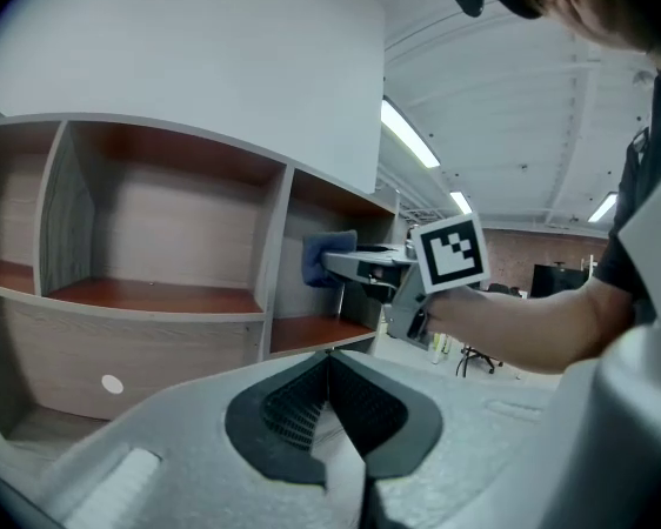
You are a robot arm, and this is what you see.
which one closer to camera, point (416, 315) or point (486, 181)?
point (416, 315)
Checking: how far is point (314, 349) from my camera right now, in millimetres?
288 millimetres
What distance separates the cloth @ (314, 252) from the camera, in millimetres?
240 millimetres
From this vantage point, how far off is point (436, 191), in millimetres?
3260 millimetres
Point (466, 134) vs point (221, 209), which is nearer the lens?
point (221, 209)
